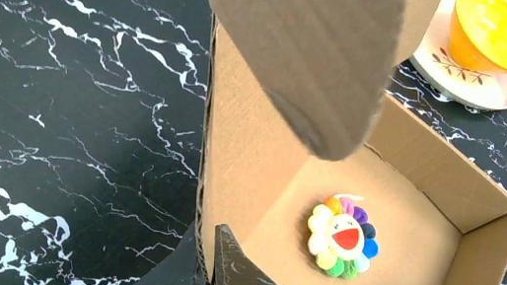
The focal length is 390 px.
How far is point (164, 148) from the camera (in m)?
0.347
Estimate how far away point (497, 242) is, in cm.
35.4
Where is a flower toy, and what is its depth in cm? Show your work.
Position in the image: (343, 247)
Endpoints: (323, 202), (358, 272)
Size in the image = sqrt((358 - 323)^2 + (272 - 202)^2) = 78 px
Real size: about 6.9 cm
Depth = focal length * real size / size in the image = 390 * 6.9 / 78 = 34.5 cm
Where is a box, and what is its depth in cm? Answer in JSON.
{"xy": [447, 224], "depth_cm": 40.4}
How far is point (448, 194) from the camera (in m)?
0.392
